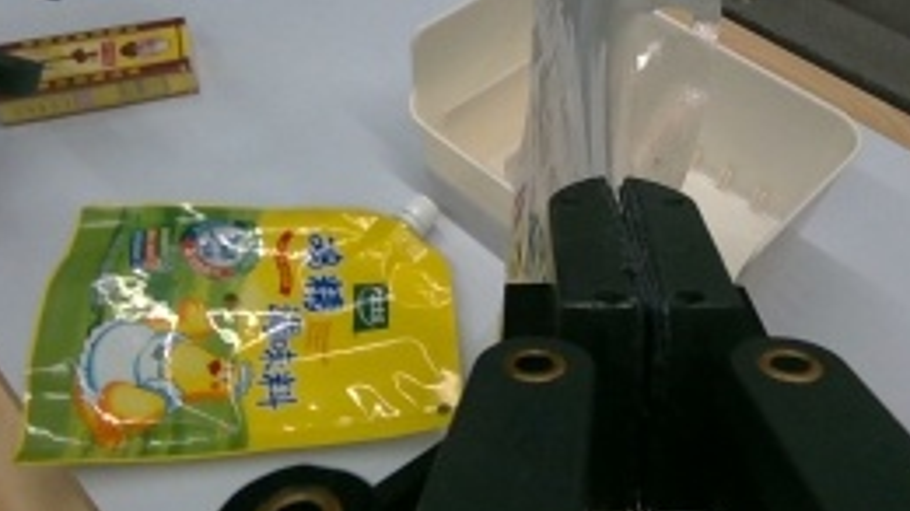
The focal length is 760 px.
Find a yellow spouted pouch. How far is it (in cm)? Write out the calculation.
Pixel: (246, 327)
Edges: (38, 334), (454, 328)
Size in the image = √((454 - 38)² + (334 - 328)²) = 416 px
Actual size ≈ 20.0 cm
Depth = focal length · actual size / size in the image = 760 · 20.0 / 416 = 36.5 cm
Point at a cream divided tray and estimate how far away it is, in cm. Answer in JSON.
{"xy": [778, 141], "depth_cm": 44.8}
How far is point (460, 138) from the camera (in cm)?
49.7
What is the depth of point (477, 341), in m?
0.407
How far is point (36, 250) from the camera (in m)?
0.427
